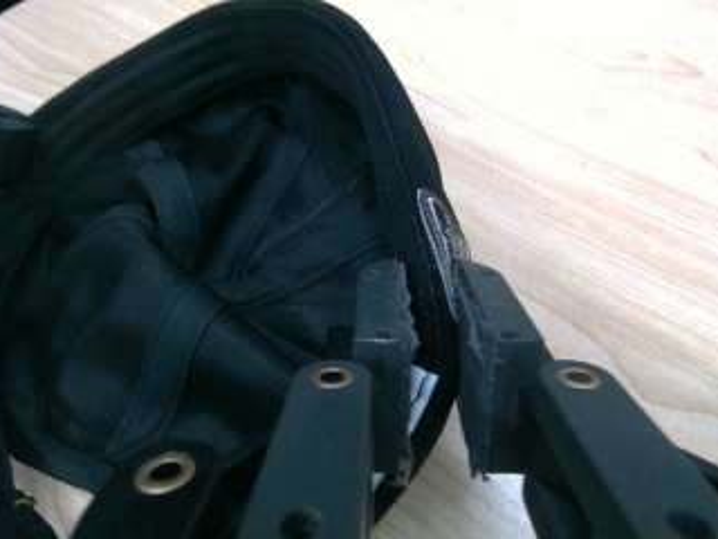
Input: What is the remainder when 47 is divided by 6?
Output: The remainder is 5.
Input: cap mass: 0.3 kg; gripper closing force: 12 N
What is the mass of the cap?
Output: The cap has a mass of 0.3 kg.
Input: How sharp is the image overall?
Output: Somewhat soft and grainy
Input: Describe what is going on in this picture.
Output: A dark fabric item lies open on a pale wood-grain surface, with its inner seams showing. Two black gripper fingers with rough-edged pads reach in from the bottom, one on either side of the item's edge.
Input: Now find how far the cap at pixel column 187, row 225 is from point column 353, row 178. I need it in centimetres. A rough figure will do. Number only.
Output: 7
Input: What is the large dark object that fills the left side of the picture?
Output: It is a black cap, turned so that its inside is visible.
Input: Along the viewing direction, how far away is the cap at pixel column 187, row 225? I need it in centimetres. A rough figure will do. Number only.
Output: 19
